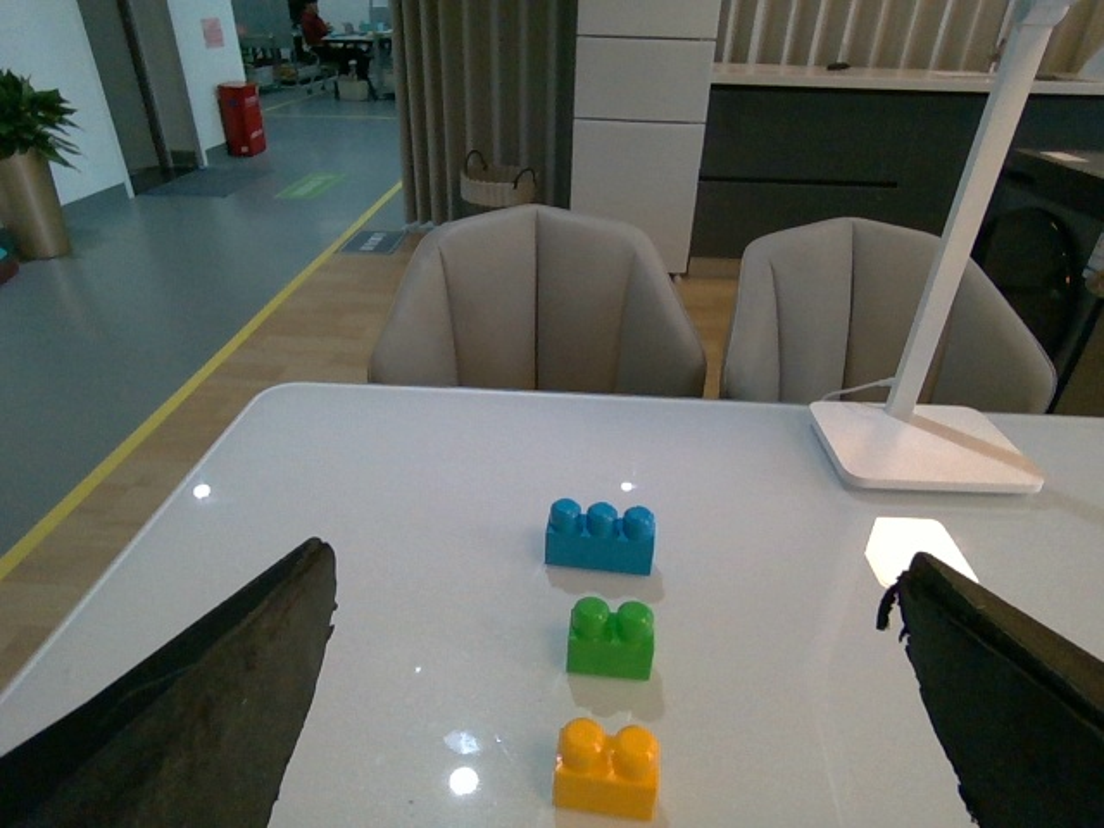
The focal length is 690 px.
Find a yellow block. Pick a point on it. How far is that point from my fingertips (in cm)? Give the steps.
Where the fingertips would meet: pixel (610, 567), depth ≈ 10.2 cm
Yellow block: pixel (608, 766), depth ≈ 40.4 cm
Forward = object depth - fingertip depth = 40.4 - 10.2 = 30.2 cm
Right of the fingertips ≈ 2.5 cm
Down from the fingertips ≈ 18.2 cm
Total distance = sqrt(forward^2 + right^2 + down^2) = sqrt(30.2^2 + 2.5^2 + 18.2^2) = 35.3 cm
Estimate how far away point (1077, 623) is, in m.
0.579
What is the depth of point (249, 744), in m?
0.077
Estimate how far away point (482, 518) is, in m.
0.678
